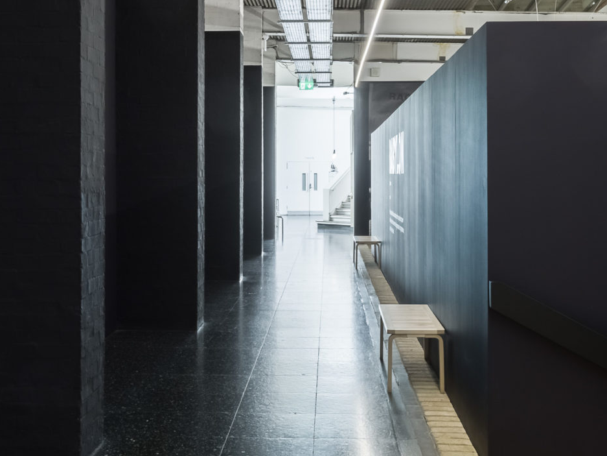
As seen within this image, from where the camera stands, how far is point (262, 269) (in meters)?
12.1

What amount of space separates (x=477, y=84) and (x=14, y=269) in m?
2.64

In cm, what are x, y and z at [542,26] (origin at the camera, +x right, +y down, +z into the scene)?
(127, -108, 415)

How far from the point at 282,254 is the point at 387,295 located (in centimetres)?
500

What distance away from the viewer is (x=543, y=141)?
4.16 metres

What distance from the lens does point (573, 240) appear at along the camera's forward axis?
4205mm

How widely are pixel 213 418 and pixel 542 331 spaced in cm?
196

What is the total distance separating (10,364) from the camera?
12.8ft

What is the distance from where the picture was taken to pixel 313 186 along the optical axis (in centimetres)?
2607

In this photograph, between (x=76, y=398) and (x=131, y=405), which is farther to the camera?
(x=131, y=405)

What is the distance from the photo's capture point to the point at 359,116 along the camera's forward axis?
758 inches

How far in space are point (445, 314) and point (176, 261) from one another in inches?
109

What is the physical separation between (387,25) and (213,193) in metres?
5.47

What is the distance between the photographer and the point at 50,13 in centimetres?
380

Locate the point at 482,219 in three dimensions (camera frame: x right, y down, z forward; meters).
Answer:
(0.98, -0.06, 4.35)

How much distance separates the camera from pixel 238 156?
34.5 feet

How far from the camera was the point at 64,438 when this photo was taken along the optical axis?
3969 mm

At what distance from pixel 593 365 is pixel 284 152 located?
868 inches

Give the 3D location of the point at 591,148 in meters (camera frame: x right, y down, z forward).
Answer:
(1.51, -0.43, 4.13)

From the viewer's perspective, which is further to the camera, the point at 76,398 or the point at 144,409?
the point at 144,409
